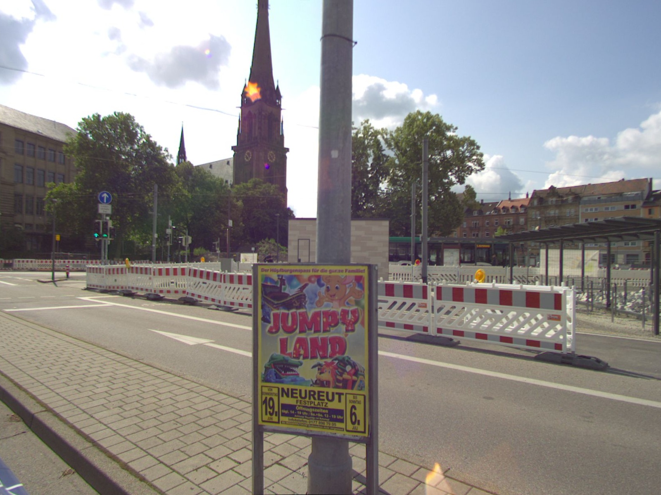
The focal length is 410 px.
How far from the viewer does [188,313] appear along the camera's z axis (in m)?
10.7

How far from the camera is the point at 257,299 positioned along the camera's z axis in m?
16.1

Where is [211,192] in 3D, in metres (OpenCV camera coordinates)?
(-20.03, -8.98, 68.15)

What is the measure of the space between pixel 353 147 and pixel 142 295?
17.3 meters

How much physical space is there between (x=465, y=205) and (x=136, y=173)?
4718 cm

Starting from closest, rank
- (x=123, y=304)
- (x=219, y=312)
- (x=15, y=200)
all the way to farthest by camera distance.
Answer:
(x=219, y=312)
(x=123, y=304)
(x=15, y=200)

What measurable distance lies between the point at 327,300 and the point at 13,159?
64993 mm

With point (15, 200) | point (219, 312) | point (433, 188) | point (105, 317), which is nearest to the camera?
point (105, 317)

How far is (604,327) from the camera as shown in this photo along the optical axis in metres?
10.6

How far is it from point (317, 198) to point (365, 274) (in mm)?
12821

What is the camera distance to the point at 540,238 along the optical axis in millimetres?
16008

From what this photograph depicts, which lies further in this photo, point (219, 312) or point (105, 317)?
point (219, 312)

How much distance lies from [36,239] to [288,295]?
6534 centimetres

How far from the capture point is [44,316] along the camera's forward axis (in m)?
9.39

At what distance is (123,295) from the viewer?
15.5m

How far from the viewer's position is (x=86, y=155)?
53.8 meters

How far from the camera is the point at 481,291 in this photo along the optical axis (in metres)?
19.4

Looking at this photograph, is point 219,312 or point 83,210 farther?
point 83,210

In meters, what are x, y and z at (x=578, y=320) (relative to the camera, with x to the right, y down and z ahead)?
(3.71, 1.07, 6.41)

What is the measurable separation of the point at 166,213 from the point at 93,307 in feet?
159

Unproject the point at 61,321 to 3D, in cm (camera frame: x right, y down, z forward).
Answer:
(-588, 159, 871)

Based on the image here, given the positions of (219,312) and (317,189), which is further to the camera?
(219,312)

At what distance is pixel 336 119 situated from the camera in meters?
2.12
